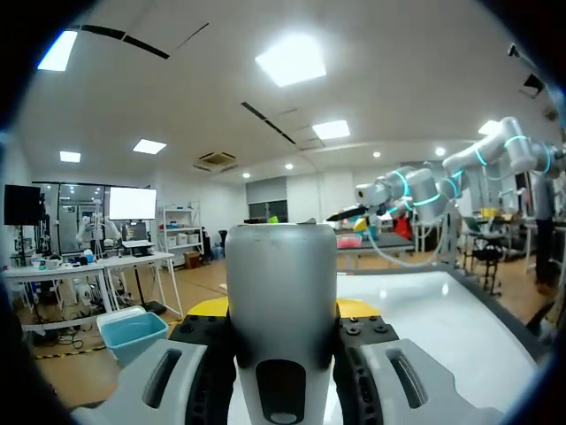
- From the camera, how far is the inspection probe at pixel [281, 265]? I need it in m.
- It's roughly 0.07 m from the lens.
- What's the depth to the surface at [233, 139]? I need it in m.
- It's about 3.24 m away.
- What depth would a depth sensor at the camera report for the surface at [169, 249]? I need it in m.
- The camera is 3.87 m from the surface at [169, 249].
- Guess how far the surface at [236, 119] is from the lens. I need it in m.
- 2.57 m, roughly.
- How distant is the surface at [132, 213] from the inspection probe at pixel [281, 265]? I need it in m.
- Around 2.27 m, point to point.
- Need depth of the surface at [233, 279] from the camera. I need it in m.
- It's 0.08 m away.
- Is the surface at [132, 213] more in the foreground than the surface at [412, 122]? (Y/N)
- Y
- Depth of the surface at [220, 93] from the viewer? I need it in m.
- Estimated at 1.87 m.
